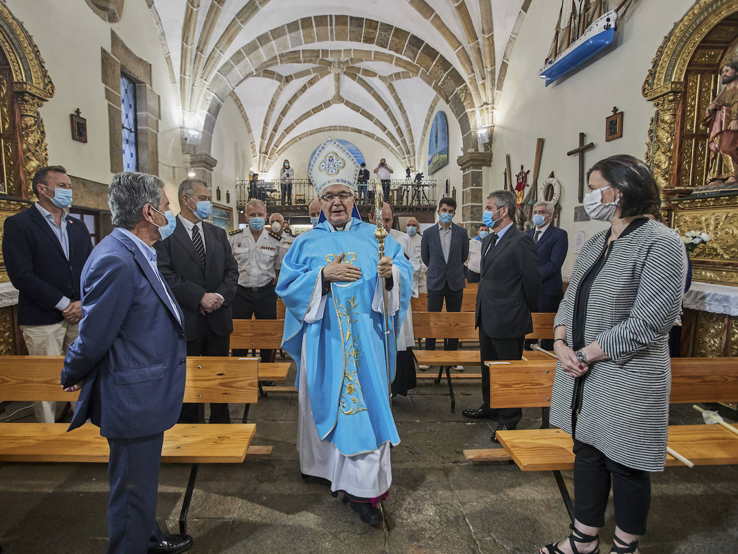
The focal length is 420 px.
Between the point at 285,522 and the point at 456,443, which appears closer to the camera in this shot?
the point at 285,522

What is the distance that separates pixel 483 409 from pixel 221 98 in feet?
32.2

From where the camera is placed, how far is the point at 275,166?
798 inches

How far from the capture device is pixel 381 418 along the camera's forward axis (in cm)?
231

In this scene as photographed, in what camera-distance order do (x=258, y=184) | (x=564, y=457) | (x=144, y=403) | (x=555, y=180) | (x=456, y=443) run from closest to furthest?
(x=144, y=403) < (x=564, y=457) < (x=456, y=443) < (x=555, y=180) < (x=258, y=184)

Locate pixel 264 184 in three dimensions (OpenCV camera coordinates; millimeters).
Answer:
(-4325, -3782, 17299)

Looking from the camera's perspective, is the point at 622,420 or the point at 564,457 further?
the point at 564,457

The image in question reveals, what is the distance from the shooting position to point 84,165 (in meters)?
5.73

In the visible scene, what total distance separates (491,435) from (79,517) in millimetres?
2675

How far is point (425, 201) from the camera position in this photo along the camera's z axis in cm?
1705

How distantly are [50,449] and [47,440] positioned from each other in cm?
13

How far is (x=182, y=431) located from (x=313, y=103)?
1843 cm

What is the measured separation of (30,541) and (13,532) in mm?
148

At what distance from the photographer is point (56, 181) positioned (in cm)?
300

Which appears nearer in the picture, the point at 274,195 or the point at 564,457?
the point at 564,457

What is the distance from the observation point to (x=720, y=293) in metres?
3.74

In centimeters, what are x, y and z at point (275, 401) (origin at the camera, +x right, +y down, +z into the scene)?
(-88, 116, 393)

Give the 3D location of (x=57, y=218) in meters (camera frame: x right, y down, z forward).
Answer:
(-2.34, -0.44, 3.09)

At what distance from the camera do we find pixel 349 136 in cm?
2149

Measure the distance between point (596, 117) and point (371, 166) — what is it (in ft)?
53.0

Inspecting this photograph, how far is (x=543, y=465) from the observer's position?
2114 millimetres

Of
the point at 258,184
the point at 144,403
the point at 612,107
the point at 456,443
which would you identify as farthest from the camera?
the point at 258,184

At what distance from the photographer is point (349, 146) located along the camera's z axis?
2177cm
